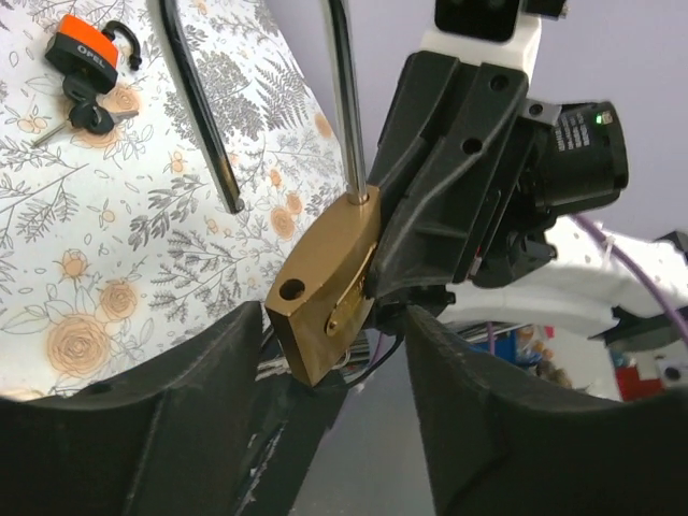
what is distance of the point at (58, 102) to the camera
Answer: 304 mm
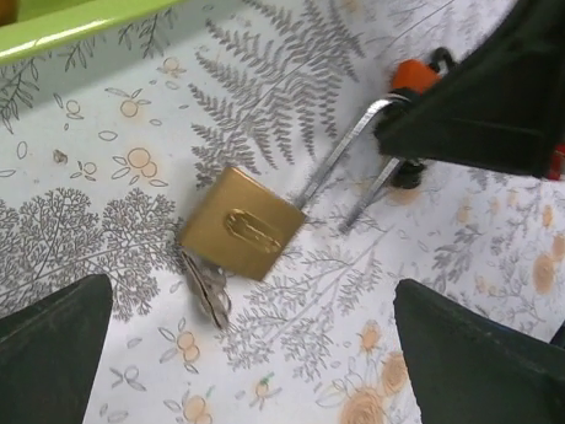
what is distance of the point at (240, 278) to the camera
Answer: 266 mm
